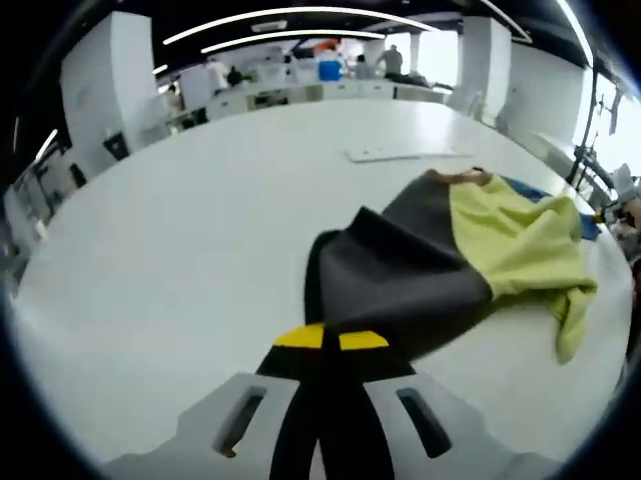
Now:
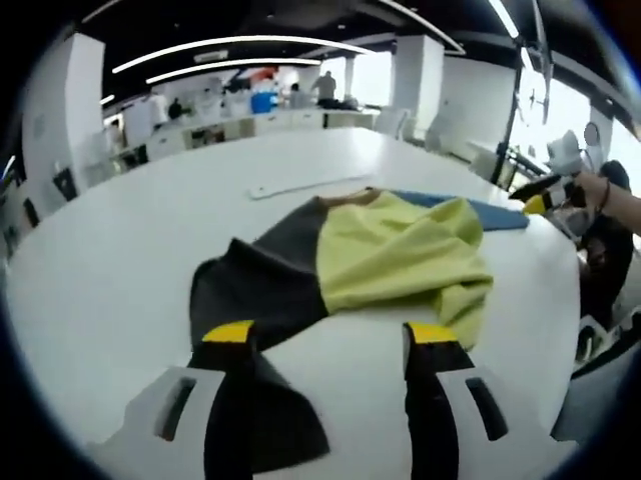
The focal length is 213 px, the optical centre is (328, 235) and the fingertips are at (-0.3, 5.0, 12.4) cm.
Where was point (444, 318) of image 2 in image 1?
[570, 321]
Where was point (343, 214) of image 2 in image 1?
[466, 194]
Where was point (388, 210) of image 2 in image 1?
[502, 197]
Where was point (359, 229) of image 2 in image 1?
[487, 213]
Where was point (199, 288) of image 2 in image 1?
[324, 262]
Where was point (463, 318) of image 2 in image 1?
[575, 323]
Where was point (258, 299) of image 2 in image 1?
[404, 282]
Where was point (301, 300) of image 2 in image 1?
[457, 286]
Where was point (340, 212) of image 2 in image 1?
[462, 192]
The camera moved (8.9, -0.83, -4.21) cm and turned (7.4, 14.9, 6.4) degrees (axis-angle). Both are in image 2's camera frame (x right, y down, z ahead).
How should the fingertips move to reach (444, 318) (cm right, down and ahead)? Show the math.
Same point in image 1: (570, 321)
Lens distortion: too large to triangulate
Depth by eye ≈ 16.8 cm
Right of the camera ≈ 11.0 cm
Down from the camera ≈ 7.9 cm
From the fingertips = (right, down, depth) − fingertips = (11.0, 7.9, 16.8) − (-0.3, 5.0, 12.4) = (11.3, 2.9, 4.4) cm
Between the fingers? no
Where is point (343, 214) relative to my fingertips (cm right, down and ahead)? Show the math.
Same point in image 1: (466, 194)
Lens distortion: too large to triangulate
Depth by eye ≈ 31.5 cm
Right of the camera = (x − centre x) × depth ÷ focal length = (343 − 328) × 31.5 ÷ 213 = 2.2 cm
Down from the camera = (y − centre y) × depth ÷ focal length = (214 − 235) × 31.5 ÷ 213 = -3.1 cm
From the fingertips = (right, down, depth) − fingertips = (2.2, -3.1, 31.5) − (-0.3, 5.0, 12.4) = (2.5, -8.1, 19.1) cm
Between the fingers? no
